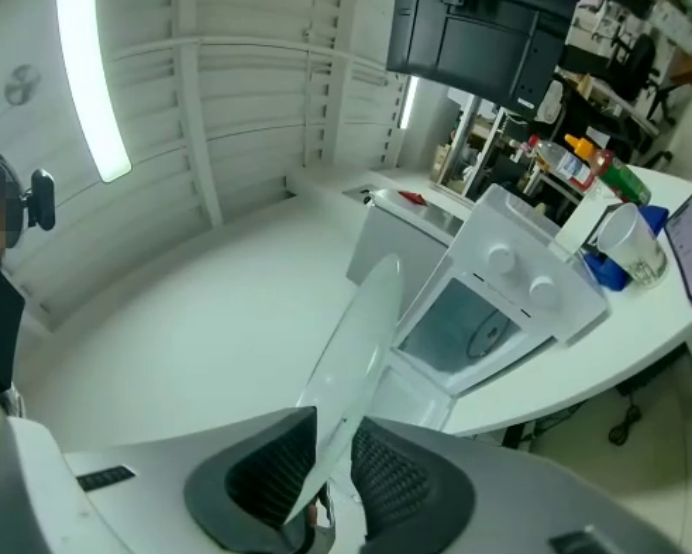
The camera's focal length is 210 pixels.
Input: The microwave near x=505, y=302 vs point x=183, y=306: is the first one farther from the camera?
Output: No
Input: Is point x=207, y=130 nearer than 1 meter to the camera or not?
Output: No
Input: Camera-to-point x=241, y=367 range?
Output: 0.99 meters
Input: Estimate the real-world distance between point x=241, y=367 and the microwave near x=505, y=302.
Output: 1.15 meters
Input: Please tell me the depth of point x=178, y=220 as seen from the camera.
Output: 1.58 meters
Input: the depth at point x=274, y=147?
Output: 1.97 meters
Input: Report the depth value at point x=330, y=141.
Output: 2.39 meters
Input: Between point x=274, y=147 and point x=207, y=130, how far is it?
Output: 0.70 meters
